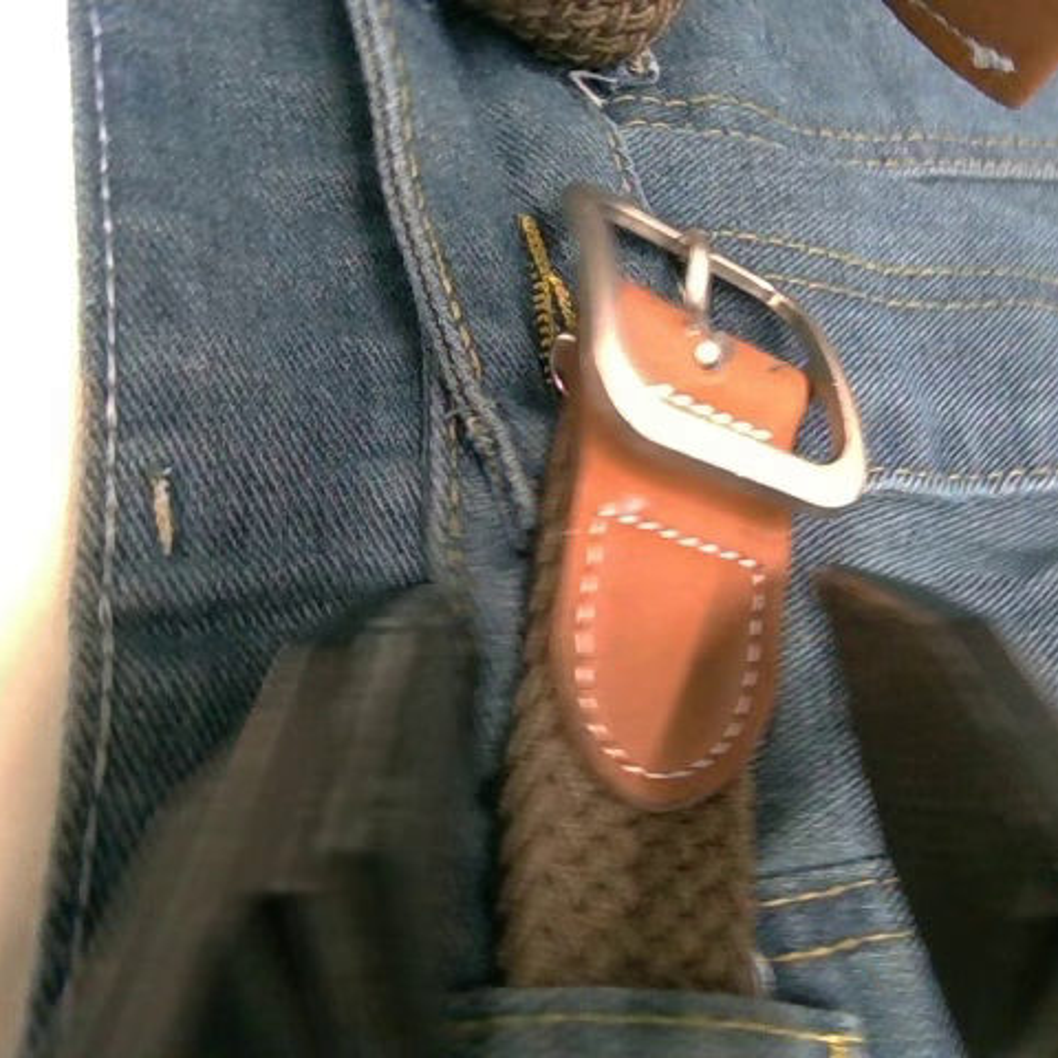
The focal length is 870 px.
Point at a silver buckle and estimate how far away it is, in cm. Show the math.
Position in the image: (827, 486)
Endpoints: (582, 271), (864, 475)
Apparent size = √((864 - 582)² + (475 - 271)²) = 348 px
Actual size ≈ 4.5 cm
Distance = focal length · actual size / apparent size = 870 · 4.5 / 348 = 11.2 cm
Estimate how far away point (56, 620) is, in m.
0.088
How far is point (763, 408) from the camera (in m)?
0.107
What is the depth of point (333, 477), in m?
0.097
